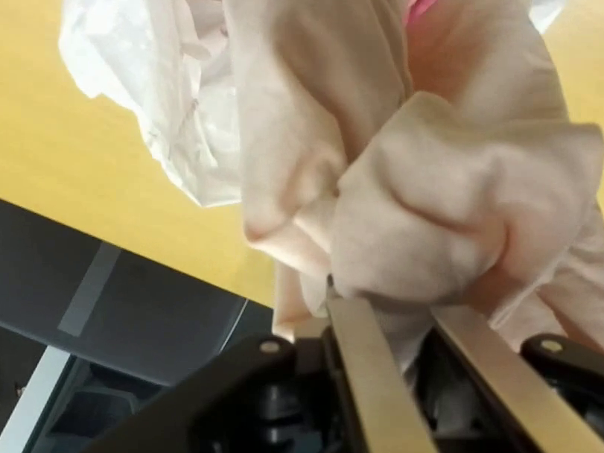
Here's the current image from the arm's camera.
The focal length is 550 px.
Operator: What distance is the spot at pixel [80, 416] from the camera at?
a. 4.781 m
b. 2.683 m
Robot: b.
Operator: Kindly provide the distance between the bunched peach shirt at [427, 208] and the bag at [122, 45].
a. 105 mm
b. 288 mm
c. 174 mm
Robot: b.
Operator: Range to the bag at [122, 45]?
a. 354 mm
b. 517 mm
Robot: a.
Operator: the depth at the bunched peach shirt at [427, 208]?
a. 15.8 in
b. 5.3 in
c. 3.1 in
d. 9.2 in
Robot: b.
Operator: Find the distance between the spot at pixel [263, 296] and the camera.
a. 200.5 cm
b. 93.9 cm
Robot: b.
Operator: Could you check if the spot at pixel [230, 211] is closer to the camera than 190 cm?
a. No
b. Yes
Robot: b.
